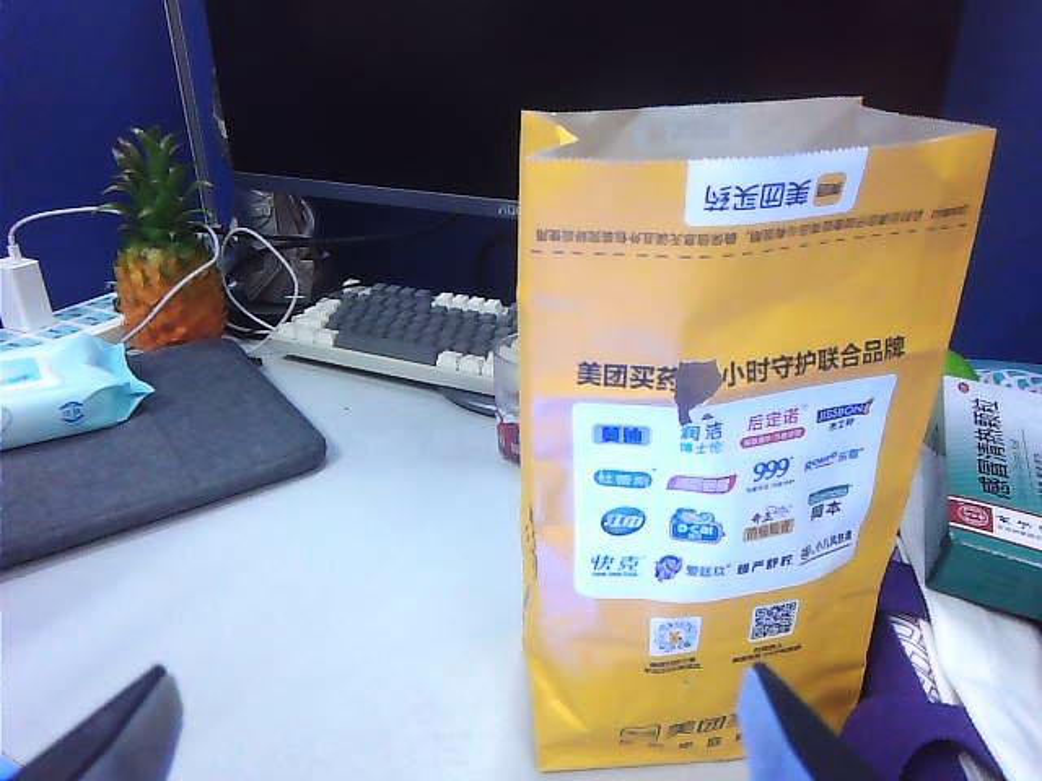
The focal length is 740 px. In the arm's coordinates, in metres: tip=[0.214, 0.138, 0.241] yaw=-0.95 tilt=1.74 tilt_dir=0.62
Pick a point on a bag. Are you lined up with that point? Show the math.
Bag: pixel (739, 280)
Where the gripper would land if lowered vertically: below the image
Offset right in the image ≈ 0.071 m
Offset up in the image ≈ 0.151 m
Image right, in the arm's axes = (cos(yaw), sin(yaw)) = (cos(-0.95), sin(-0.95)) = (0.582, -0.813)
Image up, in the arm's axes = (-sin(yaw), cos(yaw)) = (0.813, 0.582)
Move = offset right × image right + offset up × image up = 0.071 × (0.582, -0.813) + 0.151 × (0.813, 0.582) = (0.164, 0.030) m
Target = tip + move = (0.214, 0.138) + (0.164, 0.030) = (0.378, 0.168) m
Distance to move = √(0.164² + 0.030²) = 0.167 m
Lined up (within 0.02 m)? 0.167 ≥ 0.02, so no
